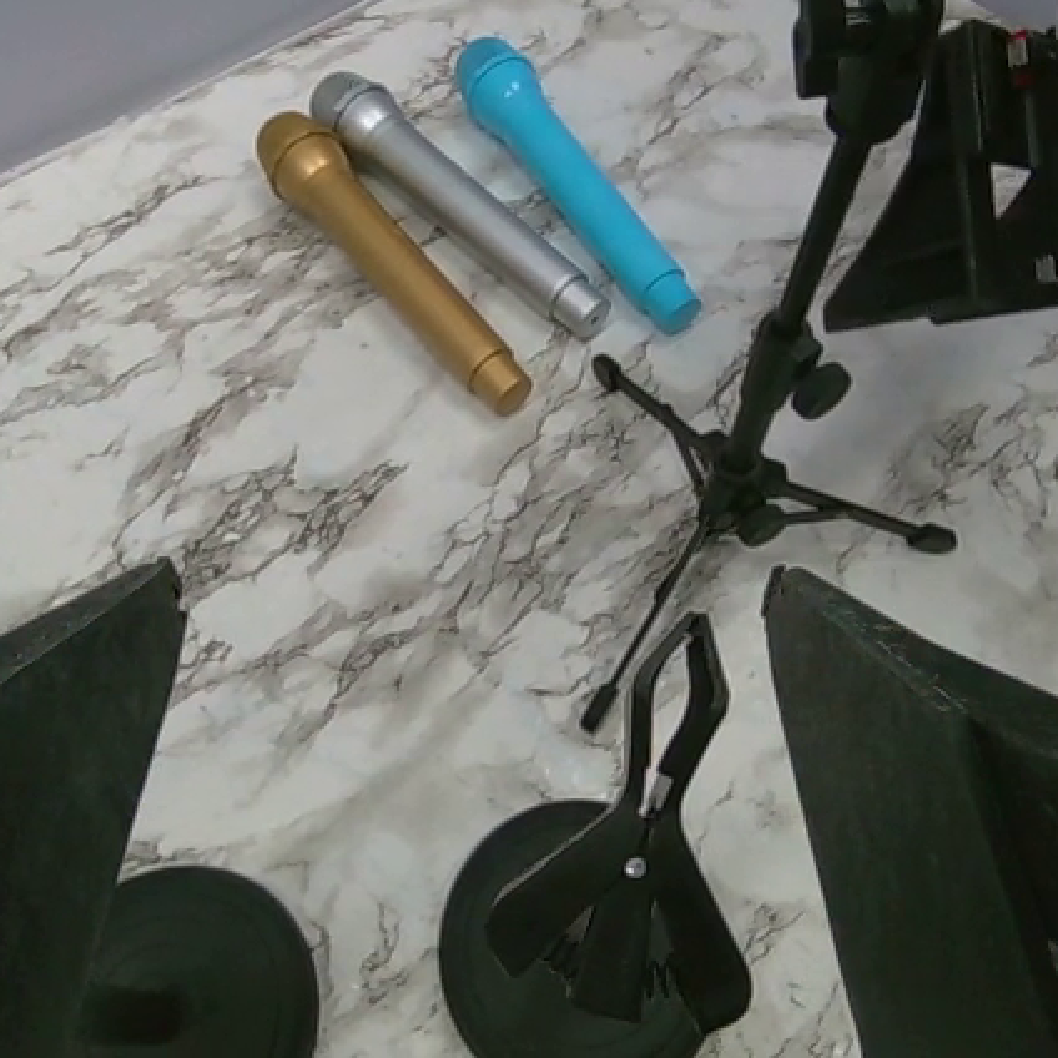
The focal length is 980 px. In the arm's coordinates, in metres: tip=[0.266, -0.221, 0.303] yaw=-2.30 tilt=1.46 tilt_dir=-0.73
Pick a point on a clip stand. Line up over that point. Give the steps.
Clip stand: at (587, 944)
Going straight down, the gripper lands at: (500, 919)
Error right in the image ≈ 0.021 m
Error up in the image ≈ -0.039 m
Image right, in the arm's axes = (cos(yaw), sin(yaw)) = (cos(-2.30), sin(-2.30)) = (-0.666, -0.746)
Image up, in the arm's axes = (-sin(yaw), cos(yaw)) = (0.746, -0.666)
Move = error right · image right + error up · image up = 0.021 · (-0.666, -0.746) + (-0.039) · (0.746, -0.666) = (-0.043, 0.010) m
Goal = tip + move = (0.266, -0.221) + (-0.043, 0.010) = (0.223, -0.211) m
Length of the move = √((-0.043)² + 0.010²) = 0.044 m
Lined up to begin with (within 0.02 m)? 0.044 ≥ 0.02, so no
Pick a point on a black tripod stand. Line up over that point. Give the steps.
Black tripod stand: at (869, 21)
Going straight down, the gripper lands at: (500, 919)
Error right in the image ≈ 0.093 m
Error up in the image ≈ 0.154 m
Image right, in the arm's axes = (cos(yaw), sin(yaw)) = (cos(-2.30), sin(-2.30)) = (-0.666, -0.746)
Image up, in the arm's axes = (-sin(yaw), cos(yaw)) = (0.746, -0.666)
Move = error right · image right + error up · image up = 0.093 · (-0.666, -0.746) + 0.154 · (0.746, -0.666) = (0.053, -0.172) m
Goal = tip + move = (0.266, -0.221) + (0.053, -0.172) = (0.319, -0.393) m
Length of the move = √(0.053² + (-0.172)²) = 0.180 m
Lined up to begin with (within 0.02 m)? 0.180 ≥ 0.02, so no
